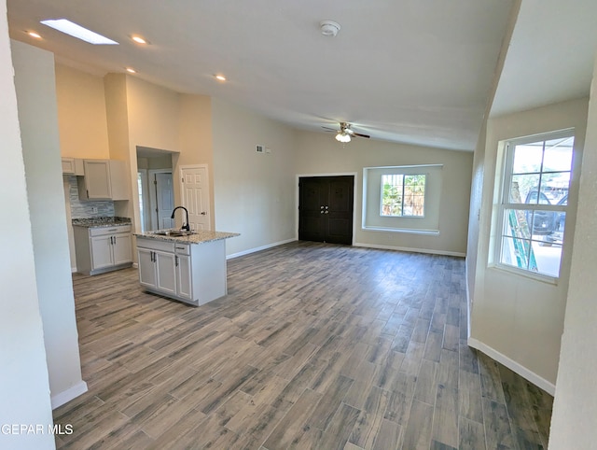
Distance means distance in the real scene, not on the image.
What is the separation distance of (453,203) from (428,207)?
64cm

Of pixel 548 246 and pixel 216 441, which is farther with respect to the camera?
pixel 548 246

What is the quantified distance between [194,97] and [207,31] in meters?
3.51

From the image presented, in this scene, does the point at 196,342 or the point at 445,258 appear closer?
the point at 196,342

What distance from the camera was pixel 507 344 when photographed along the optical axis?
2.41 metres

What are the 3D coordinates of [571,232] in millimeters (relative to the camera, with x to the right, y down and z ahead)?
(1821, 47, 1868)

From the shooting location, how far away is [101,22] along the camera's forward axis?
9.85 feet

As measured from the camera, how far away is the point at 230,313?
3.45 metres

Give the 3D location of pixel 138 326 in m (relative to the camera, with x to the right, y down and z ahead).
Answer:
(-1.78, 1.12, 3.11)

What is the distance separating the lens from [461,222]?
6492mm

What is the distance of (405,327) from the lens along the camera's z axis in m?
3.11

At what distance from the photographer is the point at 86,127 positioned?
203 inches

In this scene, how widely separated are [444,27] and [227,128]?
4975mm

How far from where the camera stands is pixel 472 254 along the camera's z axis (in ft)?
11.5

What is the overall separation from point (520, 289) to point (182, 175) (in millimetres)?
6027

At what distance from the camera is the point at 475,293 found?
8.86 feet

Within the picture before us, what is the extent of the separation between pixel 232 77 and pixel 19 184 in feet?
11.3

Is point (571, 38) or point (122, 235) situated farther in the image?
point (122, 235)

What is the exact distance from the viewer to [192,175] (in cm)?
598

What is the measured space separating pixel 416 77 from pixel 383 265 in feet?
13.0

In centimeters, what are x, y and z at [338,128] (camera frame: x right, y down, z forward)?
(84, -205, 595)

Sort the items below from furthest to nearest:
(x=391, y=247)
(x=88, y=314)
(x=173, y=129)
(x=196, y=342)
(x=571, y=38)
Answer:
(x=391, y=247) → (x=173, y=129) → (x=88, y=314) → (x=196, y=342) → (x=571, y=38)

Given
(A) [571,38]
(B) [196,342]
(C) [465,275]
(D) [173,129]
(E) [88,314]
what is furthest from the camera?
(D) [173,129]
